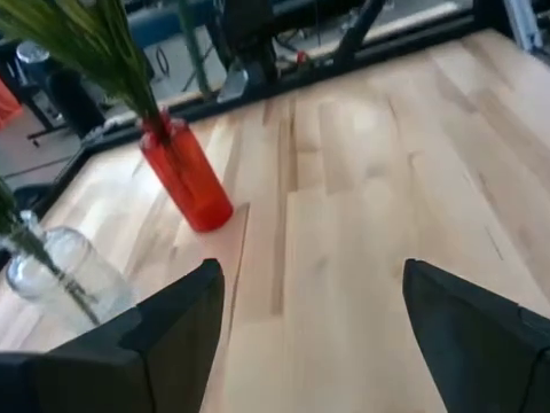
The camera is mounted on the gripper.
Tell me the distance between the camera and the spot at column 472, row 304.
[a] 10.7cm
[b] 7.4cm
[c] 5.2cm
b
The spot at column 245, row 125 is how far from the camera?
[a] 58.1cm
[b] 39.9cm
a
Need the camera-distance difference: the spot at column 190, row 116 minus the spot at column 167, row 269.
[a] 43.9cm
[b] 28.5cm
b
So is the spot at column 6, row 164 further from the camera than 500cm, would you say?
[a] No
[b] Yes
a
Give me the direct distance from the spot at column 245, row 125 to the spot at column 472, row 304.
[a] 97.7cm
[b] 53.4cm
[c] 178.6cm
b
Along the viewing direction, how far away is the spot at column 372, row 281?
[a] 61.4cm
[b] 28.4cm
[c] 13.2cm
b
